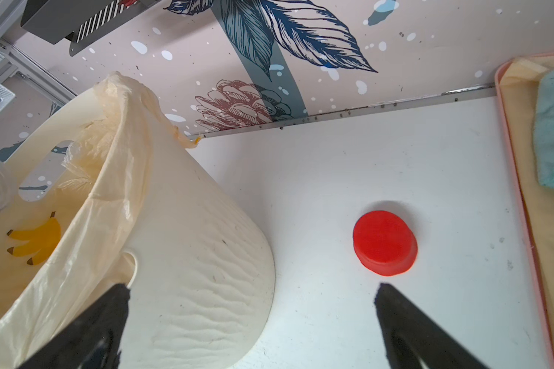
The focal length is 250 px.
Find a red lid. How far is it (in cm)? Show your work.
Location: (385, 240)
Opposite edges: (361, 261), (407, 226)
Size in the image = sqrt((407 - 361)^2 + (261 - 226)^2) = 58 px
Real size ≈ 6.7 cm
Depth = focal length * real size / size in the image = 250 * 6.7 / 58 = 28.9 cm
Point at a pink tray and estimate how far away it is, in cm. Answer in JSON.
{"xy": [524, 220], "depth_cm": 26.3}
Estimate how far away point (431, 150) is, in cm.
35.8
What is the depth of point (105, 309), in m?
0.09
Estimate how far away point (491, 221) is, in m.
0.28
